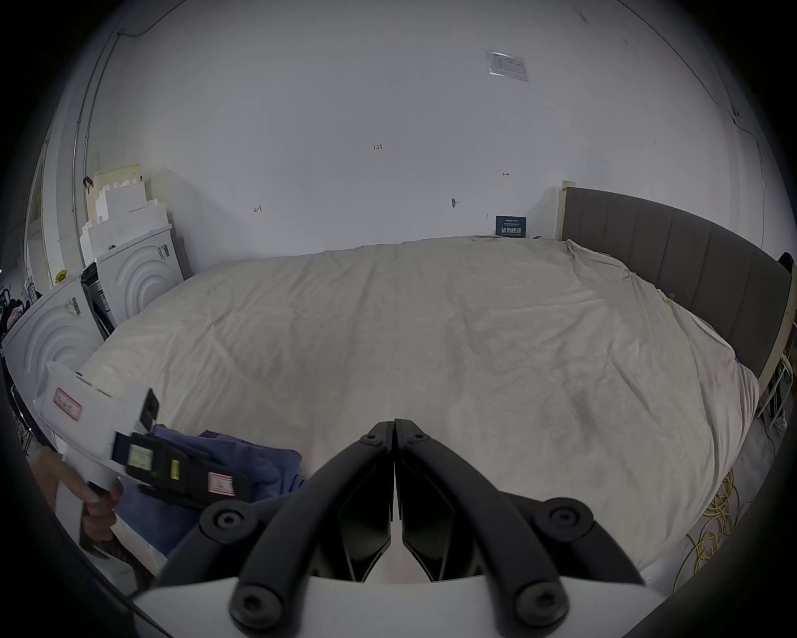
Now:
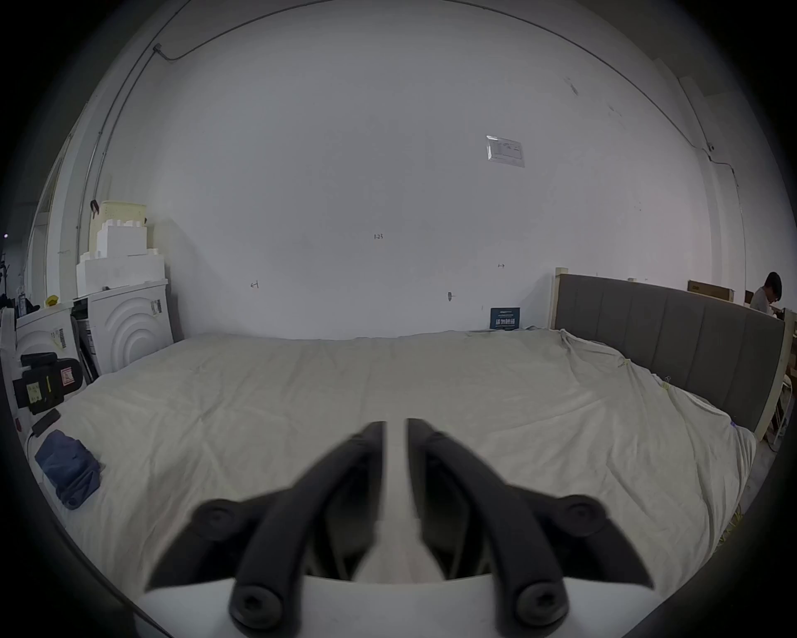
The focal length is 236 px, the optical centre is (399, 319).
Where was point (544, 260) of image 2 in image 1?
[551, 172]
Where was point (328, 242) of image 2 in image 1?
[328, 157]
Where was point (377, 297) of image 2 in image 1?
[380, 206]
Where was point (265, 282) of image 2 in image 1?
[268, 204]
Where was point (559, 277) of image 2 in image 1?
[566, 190]
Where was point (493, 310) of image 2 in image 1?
[499, 218]
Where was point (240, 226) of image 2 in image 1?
[238, 157]
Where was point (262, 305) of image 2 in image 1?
[268, 227]
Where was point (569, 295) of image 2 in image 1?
[576, 208]
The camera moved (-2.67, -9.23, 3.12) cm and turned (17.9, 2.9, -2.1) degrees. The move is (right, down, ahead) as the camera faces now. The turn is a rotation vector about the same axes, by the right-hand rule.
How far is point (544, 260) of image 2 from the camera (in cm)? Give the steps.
In image 1: (551, 172)
Lens distortion: too large to triangulate
Depth by eye ≈ 111.0 cm
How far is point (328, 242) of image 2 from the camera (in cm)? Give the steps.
In image 1: (328, 157)
Lens distortion: too large to triangulate
Depth by eye ≈ 104.1 cm
